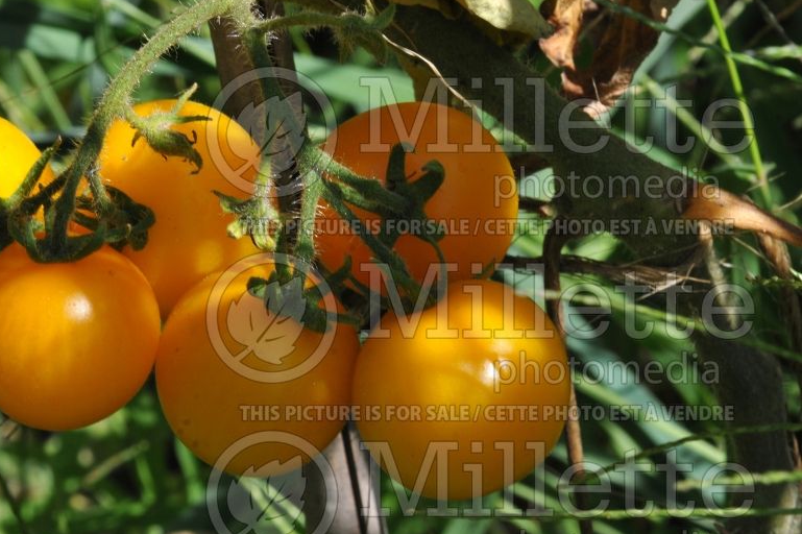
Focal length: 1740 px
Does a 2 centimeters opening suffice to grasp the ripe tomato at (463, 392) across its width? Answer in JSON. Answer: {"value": false}
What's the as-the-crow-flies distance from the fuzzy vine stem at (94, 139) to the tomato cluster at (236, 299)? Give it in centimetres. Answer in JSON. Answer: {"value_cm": 3.9}
